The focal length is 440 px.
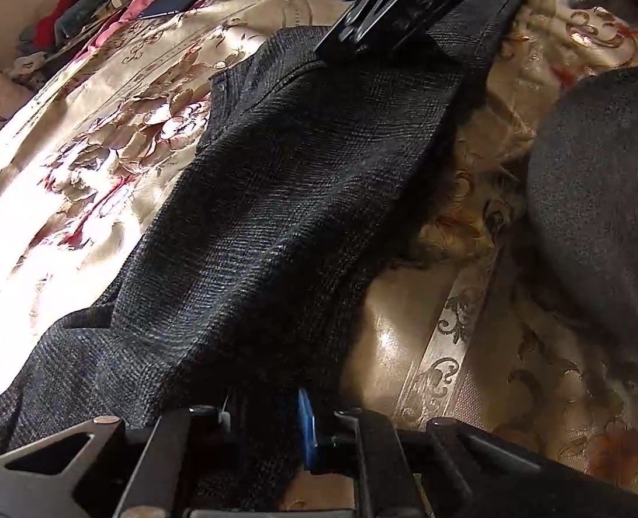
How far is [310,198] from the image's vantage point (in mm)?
195

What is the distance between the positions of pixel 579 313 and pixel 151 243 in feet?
0.66

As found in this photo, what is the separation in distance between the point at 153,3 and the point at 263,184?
995 mm

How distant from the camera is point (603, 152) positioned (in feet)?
0.44

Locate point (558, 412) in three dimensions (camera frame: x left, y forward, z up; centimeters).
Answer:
(-9.1, 13.6, -5.4)

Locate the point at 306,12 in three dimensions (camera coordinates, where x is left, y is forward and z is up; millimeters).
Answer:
(6, 427, 274)

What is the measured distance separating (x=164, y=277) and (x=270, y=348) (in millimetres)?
67

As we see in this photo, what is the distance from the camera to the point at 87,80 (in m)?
0.63

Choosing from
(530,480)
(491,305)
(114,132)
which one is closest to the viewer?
(530,480)

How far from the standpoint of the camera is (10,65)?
1.55 metres

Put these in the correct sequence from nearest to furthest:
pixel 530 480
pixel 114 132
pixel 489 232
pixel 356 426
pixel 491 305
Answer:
1. pixel 530 480
2. pixel 356 426
3. pixel 491 305
4. pixel 489 232
5. pixel 114 132

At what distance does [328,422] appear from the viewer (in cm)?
9.9

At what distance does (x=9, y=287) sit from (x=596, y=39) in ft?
1.74

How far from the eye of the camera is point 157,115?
1.286 ft

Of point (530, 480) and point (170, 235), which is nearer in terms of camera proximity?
point (530, 480)

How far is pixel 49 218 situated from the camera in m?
0.35

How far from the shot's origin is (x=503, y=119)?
0.25 metres

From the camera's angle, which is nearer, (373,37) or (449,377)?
(449,377)

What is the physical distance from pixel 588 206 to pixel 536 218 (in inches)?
1.25

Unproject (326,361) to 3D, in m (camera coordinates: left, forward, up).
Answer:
(-0.003, 0.161, -0.039)

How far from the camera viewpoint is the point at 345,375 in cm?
16.1

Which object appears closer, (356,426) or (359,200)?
(356,426)

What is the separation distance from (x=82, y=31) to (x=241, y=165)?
164.3 centimetres
